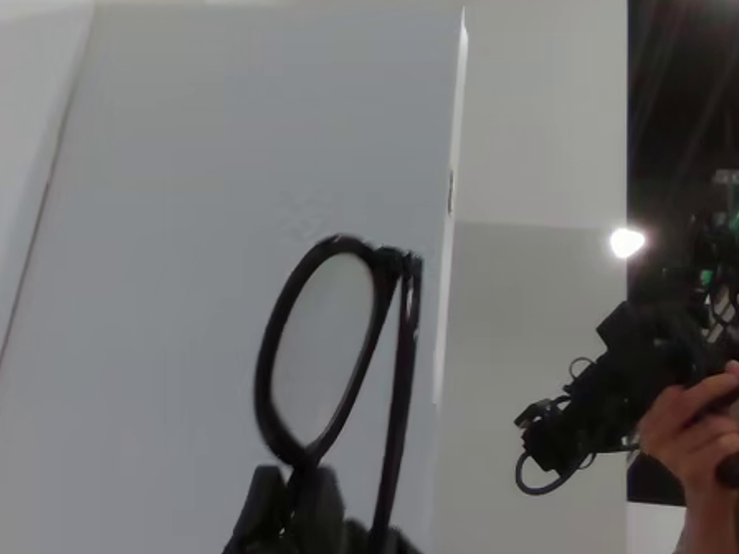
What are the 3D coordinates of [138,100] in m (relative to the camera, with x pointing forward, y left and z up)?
(0.975, 0.223, 0.171)

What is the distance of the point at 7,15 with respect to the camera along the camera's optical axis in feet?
2.846

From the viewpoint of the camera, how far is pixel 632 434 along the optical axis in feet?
2.814

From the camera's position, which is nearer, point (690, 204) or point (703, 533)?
point (703, 533)

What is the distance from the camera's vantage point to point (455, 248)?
1.952m

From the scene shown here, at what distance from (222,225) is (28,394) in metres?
0.223

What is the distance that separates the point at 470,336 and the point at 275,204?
1007mm

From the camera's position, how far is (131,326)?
33.84 inches

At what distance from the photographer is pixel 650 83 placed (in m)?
4.066

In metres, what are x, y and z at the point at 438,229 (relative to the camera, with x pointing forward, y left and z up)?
(0.896, -0.061, 0.042)

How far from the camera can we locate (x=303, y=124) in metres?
0.955

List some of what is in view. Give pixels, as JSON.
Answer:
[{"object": "glasses", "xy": [334, 361]}]

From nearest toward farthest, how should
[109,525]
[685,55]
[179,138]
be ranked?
[109,525] → [179,138] → [685,55]

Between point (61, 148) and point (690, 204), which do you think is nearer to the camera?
point (61, 148)

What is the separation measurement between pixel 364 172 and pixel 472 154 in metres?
1.150

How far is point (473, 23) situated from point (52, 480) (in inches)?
64.48

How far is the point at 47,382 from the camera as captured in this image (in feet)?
2.744

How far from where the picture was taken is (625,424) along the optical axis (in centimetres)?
85.6
